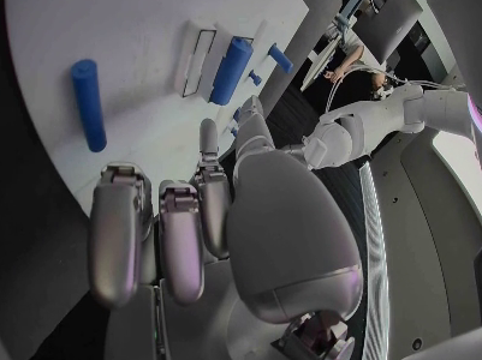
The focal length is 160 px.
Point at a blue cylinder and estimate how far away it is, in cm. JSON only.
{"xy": [239, 53], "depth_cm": 13.1}
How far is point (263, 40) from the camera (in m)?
0.19
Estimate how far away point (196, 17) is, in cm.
9.9
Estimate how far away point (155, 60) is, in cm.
9.7
